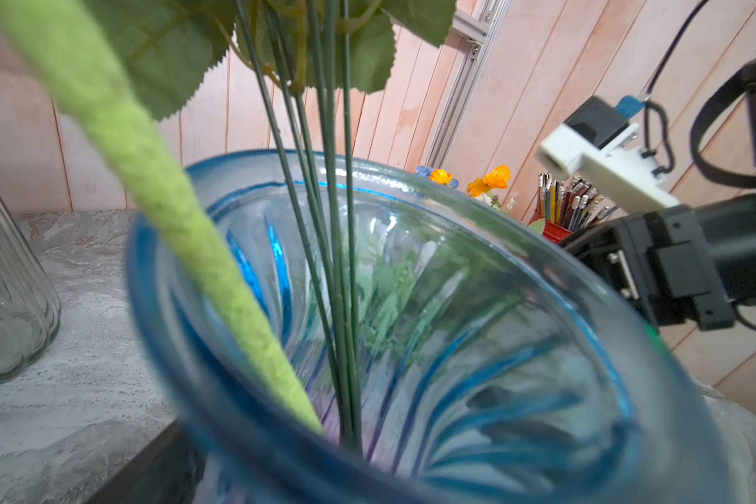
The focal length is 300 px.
Input: The blue vase within 100 mm of the fingers' ends? Reply YES or NO.
Output: YES
